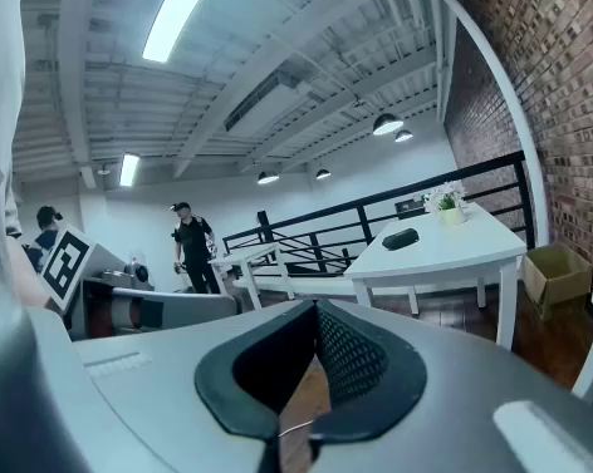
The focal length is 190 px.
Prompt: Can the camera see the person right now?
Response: Yes.

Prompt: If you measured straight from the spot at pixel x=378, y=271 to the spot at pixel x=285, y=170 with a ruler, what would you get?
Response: Approx. 525 cm.

